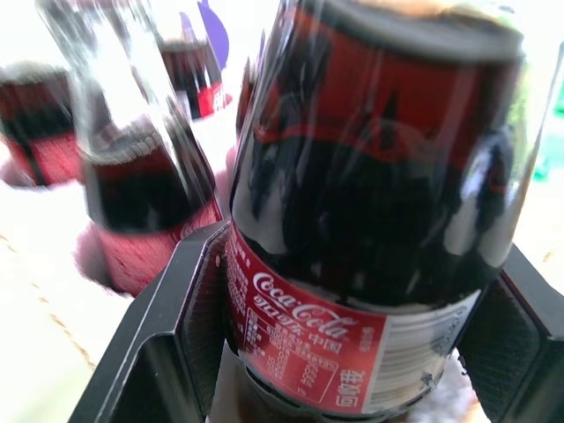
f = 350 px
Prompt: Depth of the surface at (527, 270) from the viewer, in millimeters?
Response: Looks like 65 mm.

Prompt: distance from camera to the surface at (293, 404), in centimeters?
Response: 6.5 cm or so.

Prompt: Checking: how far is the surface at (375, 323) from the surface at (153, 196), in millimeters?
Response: That's roughly 93 mm.

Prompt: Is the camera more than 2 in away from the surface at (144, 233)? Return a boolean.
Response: true

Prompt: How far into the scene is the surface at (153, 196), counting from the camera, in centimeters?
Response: Somewhere near 12.1 cm.

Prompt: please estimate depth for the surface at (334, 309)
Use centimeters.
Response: 5.4 cm, roughly.

